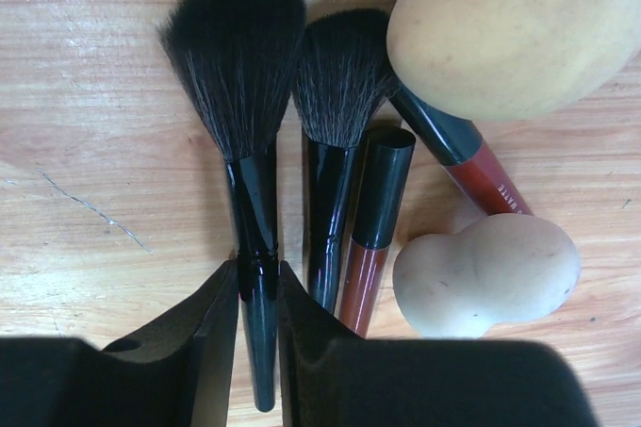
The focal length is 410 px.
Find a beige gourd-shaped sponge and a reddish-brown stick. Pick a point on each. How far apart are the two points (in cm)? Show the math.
Beige gourd-shaped sponge: at (488, 276), depth ≈ 11.6 cm
Reddish-brown stick: at (371, 238), depth ≈ 13.1 cm
Gap in the image plane ≈ 3.2 cm
Depth gap = 13.1 − 11.6 = 1.5 cm
Distance = √(gap in the image plane² + depth gap²) = √(3.2² + 1.5²) = 3.5 cm
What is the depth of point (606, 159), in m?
0.138
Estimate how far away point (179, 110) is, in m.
0.110
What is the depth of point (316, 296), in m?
0.148
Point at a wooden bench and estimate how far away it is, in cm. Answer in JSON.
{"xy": [17, 134], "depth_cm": 10.9}
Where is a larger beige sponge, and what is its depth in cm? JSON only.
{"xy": [525, 44], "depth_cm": 6.4}
